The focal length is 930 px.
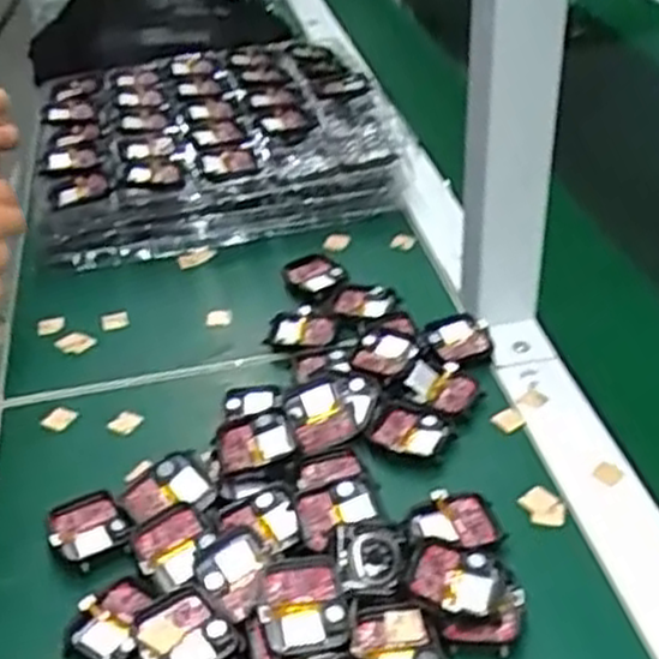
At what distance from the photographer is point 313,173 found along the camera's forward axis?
2.292 feet

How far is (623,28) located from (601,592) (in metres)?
1.178

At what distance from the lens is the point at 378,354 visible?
56.7 centimetres

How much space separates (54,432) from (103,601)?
5.68 inches

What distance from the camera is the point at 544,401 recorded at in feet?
1.795

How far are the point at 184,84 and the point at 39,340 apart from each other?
29.0cm

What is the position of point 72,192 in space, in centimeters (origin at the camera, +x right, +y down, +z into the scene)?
(-18.6, -9.9, 68.4)

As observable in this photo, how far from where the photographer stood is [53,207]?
681mm

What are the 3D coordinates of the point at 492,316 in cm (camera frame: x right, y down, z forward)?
(10.5, -0.9, 59.9)

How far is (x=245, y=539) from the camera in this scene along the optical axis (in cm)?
45.6

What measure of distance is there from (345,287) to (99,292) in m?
0.180

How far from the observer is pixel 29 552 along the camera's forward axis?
481 millimetres

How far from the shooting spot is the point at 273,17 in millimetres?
966

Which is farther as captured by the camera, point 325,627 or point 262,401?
point 262,401

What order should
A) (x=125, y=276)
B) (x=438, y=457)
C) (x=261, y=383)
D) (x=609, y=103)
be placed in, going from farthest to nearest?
(x=609, y=103), (x=125, y=276), (x=261, y=383), (x=438, y=457)

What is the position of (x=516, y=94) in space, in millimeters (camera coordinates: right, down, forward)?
(106, -133, 521)

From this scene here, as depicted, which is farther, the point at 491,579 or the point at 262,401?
the point at 262,401

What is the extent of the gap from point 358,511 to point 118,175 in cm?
35.7

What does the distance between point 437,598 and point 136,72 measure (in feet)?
1.916

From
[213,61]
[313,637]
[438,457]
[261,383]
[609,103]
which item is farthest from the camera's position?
[609,103]

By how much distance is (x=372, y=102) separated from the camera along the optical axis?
76.7cm

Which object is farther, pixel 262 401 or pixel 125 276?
pixel 125 276

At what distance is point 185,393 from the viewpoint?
57.6 cm
